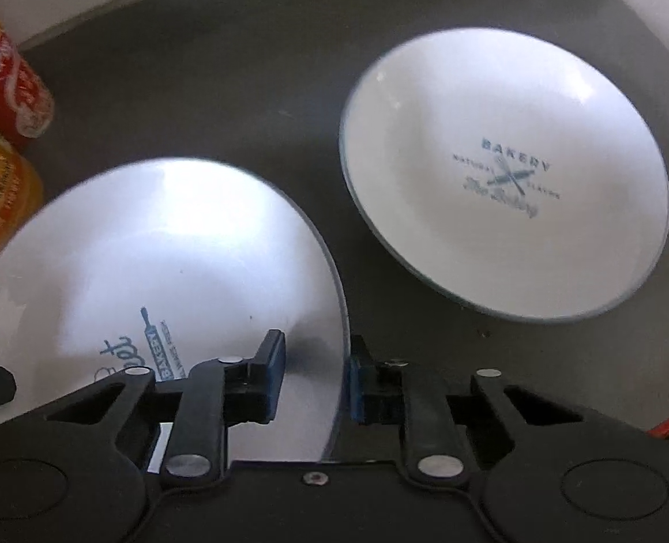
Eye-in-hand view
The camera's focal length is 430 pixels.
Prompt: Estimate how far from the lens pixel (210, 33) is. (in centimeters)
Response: 28.9 cm

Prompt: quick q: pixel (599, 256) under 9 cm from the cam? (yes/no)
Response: no

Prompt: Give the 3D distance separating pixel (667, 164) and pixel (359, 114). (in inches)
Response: 8.6 in

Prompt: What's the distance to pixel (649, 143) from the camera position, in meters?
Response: 0.187 m

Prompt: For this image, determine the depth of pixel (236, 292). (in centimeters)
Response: 17.8 cm

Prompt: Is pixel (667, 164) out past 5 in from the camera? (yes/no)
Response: yes

